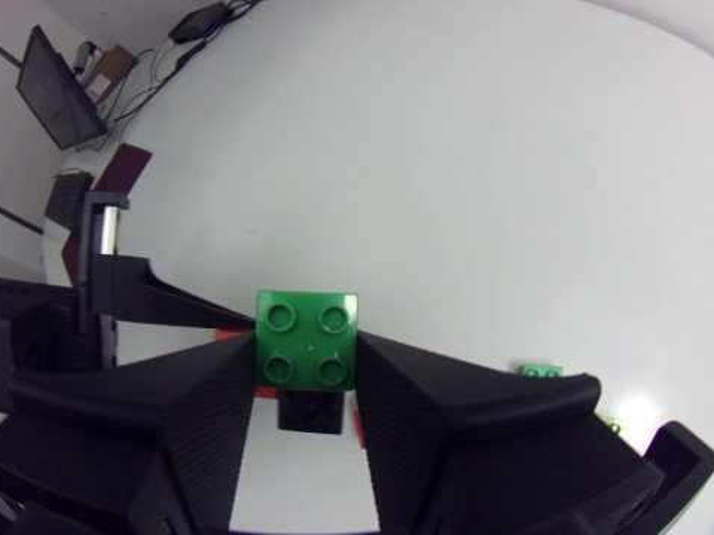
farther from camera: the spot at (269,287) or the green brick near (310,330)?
spot at (269,287)

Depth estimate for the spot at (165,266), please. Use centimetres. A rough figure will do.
43

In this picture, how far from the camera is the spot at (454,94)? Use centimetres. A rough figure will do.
34

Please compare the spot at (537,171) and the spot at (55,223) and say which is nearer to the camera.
spot at (537,171)

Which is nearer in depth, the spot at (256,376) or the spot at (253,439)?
spot at (256,376)

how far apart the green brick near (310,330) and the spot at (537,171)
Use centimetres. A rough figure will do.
28

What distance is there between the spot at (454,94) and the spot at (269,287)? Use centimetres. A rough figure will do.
30

